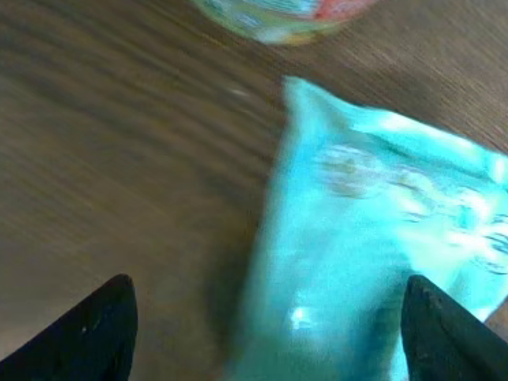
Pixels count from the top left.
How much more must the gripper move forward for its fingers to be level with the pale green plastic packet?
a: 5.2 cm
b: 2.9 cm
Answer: b
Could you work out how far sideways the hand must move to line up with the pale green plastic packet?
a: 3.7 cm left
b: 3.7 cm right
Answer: b
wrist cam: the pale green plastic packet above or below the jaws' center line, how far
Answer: 0.6 cm up
